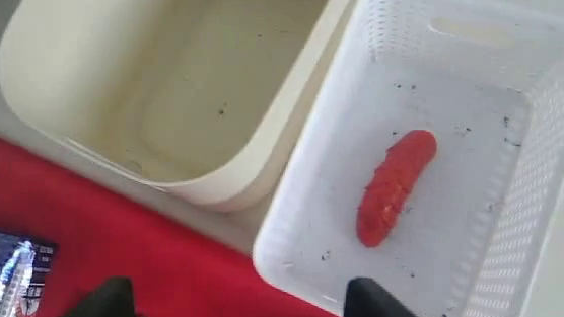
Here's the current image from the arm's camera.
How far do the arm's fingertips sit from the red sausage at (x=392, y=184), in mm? 257 mm
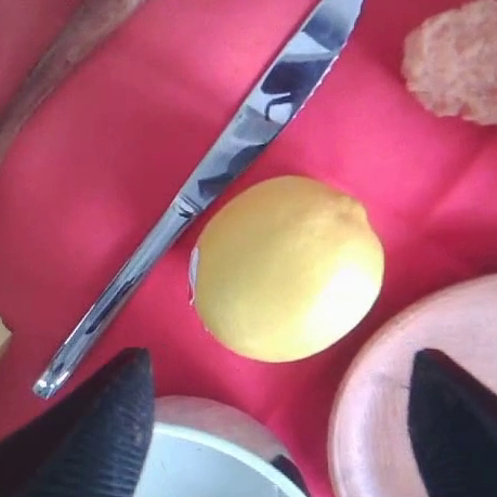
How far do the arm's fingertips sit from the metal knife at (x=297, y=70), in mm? 110 mm
